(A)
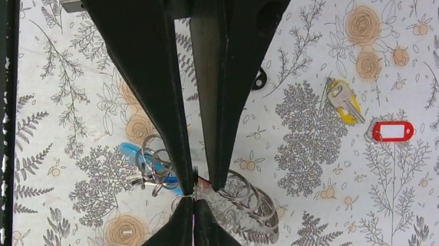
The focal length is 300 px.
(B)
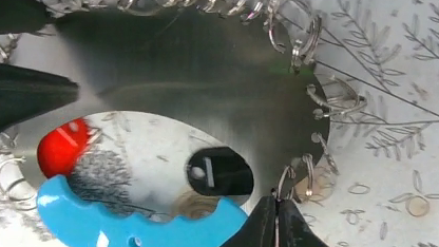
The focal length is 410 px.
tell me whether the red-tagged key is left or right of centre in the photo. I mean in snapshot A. Right.
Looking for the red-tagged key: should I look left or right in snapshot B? Left.
